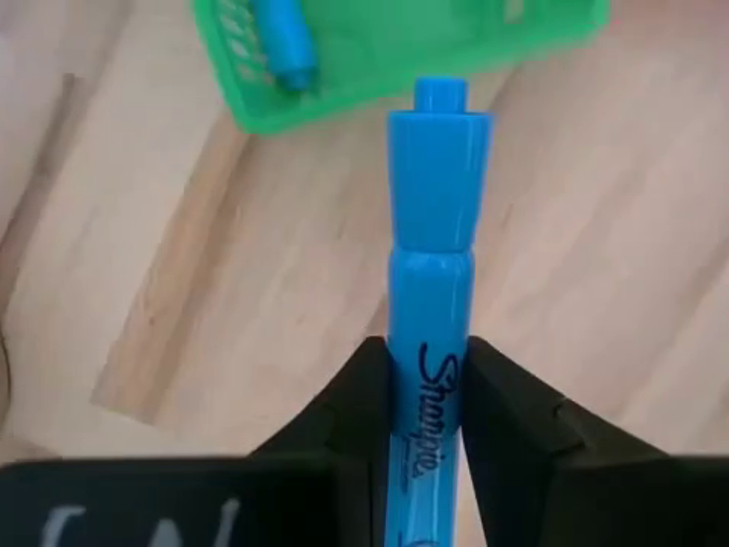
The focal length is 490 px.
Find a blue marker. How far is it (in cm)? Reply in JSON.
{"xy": [436, 134], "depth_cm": 7.8}
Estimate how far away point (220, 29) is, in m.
0.137
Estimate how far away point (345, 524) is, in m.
0.042
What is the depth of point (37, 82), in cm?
18.0
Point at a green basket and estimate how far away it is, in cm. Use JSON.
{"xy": [386, 40], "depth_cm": 18.7}
